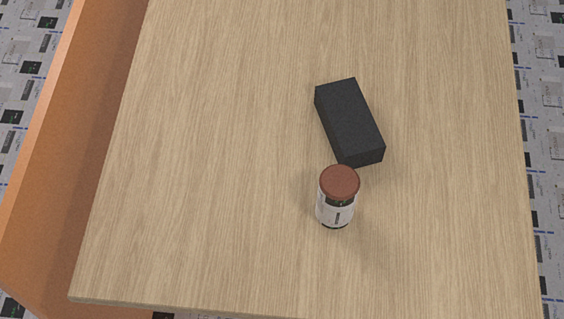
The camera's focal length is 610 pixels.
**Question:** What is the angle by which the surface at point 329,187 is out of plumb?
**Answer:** 90 deg

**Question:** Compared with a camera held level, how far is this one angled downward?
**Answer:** 60 deg

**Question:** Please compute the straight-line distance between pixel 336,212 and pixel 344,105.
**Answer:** 0.226 m

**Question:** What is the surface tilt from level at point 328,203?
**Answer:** 90 deg

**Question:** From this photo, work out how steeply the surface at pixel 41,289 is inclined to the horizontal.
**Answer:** 90 deg

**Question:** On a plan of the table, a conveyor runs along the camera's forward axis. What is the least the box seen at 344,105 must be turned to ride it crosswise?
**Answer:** 73 deg

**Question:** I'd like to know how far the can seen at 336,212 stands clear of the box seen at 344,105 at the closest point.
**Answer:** 0.049 m

